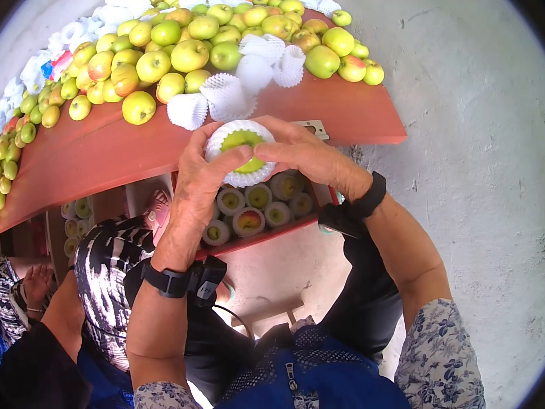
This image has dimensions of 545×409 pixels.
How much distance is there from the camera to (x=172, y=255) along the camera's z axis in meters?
0.204

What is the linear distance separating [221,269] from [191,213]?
0.091m

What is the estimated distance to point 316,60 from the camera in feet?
1.119

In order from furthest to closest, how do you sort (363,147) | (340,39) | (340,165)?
1. (363,147)
2. (340,39)
3. (340,165)

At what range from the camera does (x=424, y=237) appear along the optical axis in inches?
9.33

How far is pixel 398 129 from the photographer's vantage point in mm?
392

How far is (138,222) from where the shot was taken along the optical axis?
0.436 meters

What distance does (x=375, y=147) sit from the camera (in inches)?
22.27

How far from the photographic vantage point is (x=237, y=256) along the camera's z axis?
2.375 feet

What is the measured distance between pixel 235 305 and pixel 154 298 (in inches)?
21.87

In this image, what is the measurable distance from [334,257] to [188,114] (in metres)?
0.695

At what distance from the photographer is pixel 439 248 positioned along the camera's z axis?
0.361 metres

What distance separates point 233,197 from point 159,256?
1.359 feet

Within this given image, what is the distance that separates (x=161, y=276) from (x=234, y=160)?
153 millimetres

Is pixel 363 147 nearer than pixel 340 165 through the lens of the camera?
No

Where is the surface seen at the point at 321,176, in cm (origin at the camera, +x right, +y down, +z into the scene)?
(5.8, -3.3, 24.1)

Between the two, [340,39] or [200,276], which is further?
[340,39]

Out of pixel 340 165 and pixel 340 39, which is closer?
pixel 340 165

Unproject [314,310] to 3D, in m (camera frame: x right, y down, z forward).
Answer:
(0.160, 0.395, 0.697)

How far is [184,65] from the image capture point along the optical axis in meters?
0.291

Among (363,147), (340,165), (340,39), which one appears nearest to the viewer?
(340,165)

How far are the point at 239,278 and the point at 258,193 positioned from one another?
0.317 meters

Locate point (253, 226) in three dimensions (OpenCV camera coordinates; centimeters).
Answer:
(-5.4, 6.5, 60.5)
